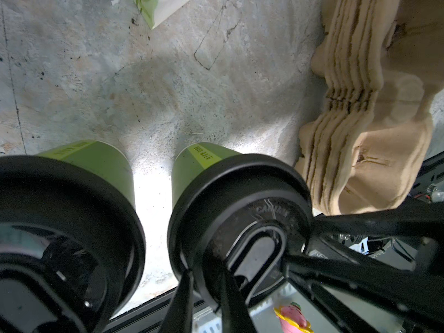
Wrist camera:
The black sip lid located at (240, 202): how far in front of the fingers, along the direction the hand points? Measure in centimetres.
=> 0.7 cm
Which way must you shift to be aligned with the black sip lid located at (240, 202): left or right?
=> right
